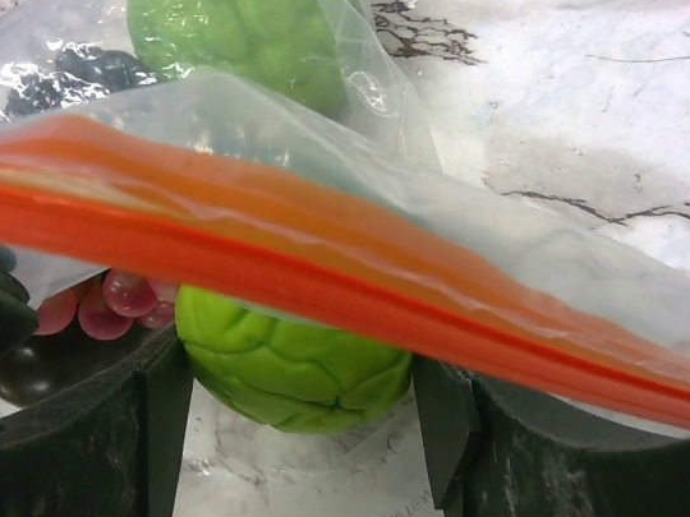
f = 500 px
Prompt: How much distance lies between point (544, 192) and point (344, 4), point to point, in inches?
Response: ~3.2 inches

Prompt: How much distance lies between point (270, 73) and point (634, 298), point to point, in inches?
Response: ~4.6 inches

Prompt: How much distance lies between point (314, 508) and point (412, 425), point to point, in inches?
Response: ~1.9 inches

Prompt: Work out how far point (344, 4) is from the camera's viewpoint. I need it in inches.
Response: Point (344, 4) sits about 5.9 inches away.

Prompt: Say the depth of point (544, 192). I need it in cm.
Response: Roughly 15.4 centimetres.

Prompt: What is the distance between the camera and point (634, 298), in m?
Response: Around 0.136 metres.

